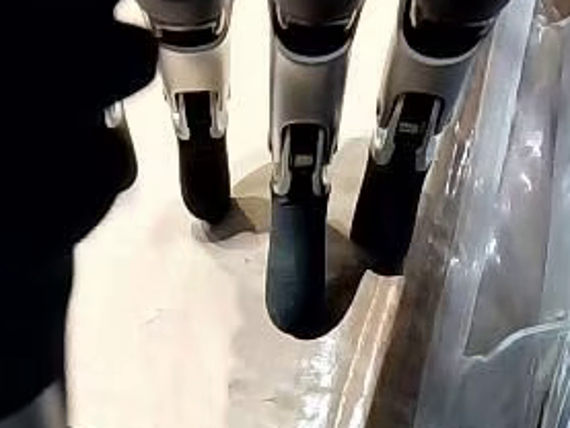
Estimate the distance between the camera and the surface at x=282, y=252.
~16.5 cm
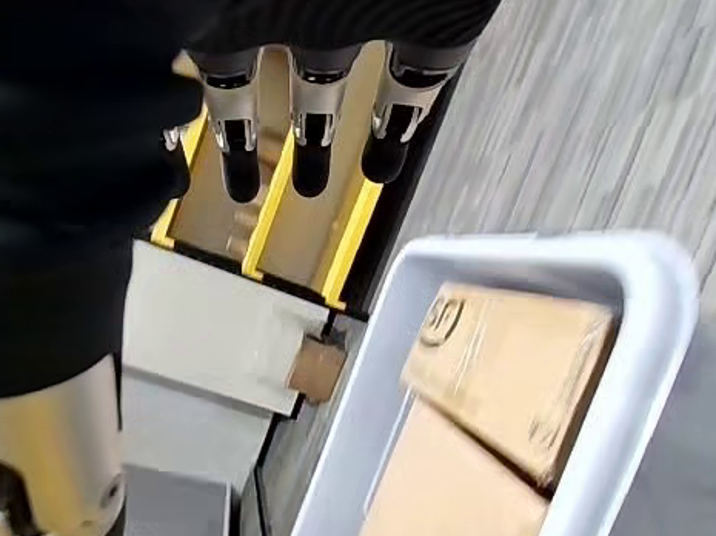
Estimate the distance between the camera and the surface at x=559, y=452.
~30.1 cm
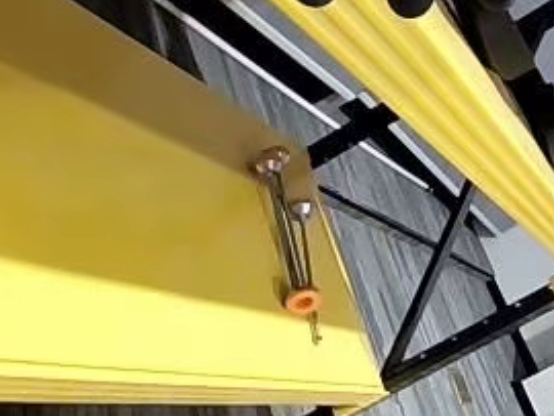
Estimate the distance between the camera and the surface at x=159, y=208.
~62.0 cm
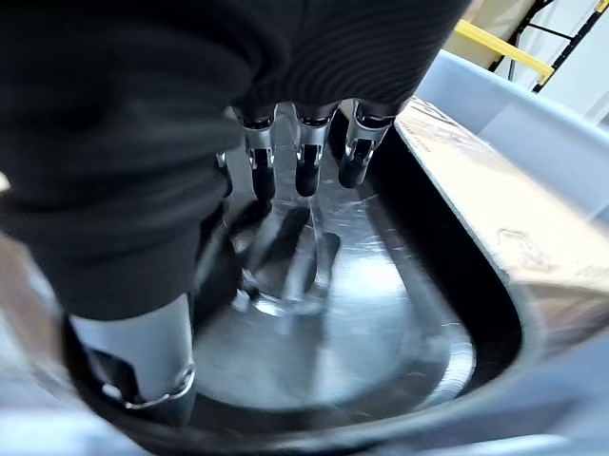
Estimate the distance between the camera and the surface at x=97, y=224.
~5.6 cm
